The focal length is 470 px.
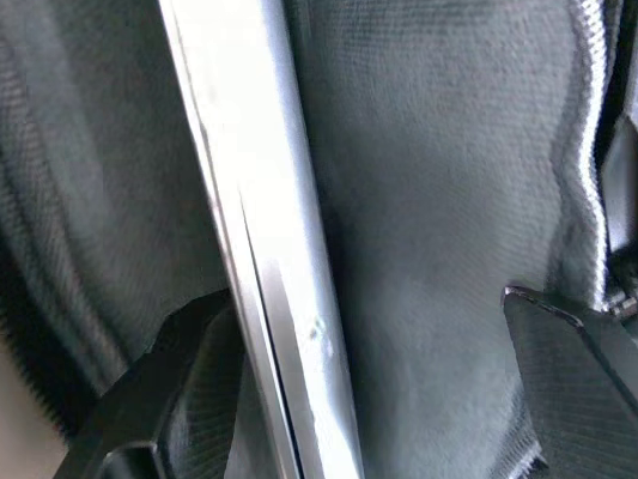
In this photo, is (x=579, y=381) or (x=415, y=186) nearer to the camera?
(x=579, y=381)

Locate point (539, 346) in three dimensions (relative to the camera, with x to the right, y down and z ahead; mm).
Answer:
(40, 19, 82)

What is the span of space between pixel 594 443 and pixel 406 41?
74mm

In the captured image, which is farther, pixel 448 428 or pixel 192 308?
pixel 448 428

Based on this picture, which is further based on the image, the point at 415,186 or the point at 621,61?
the point at 415,186

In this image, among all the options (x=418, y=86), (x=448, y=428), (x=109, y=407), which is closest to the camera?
(x=109, y=407)

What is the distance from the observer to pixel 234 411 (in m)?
0.088

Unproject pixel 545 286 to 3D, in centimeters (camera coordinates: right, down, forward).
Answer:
(4.5, 0.9, 9.1)

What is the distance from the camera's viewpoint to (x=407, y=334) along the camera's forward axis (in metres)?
0.125

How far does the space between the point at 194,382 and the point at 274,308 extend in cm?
1.6

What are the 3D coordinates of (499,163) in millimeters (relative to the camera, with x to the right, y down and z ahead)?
(33, -14, 84)

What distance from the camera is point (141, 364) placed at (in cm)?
7.1

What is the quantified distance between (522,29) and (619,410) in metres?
0.057

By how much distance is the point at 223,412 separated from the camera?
0.268ft

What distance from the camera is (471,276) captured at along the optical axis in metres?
0.103

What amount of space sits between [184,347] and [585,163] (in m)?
0.072

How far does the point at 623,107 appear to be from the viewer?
2.78 inches

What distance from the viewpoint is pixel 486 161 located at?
8.6 centimetres

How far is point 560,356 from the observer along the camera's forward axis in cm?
7.6

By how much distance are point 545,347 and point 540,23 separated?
53 millimetres

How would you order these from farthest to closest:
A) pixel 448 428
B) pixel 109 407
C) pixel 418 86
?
pixel 448 428 > pixel 418 86 > pixel 109 407

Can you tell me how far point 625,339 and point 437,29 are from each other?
0.059 meters

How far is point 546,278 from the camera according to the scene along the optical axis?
3.54 inches
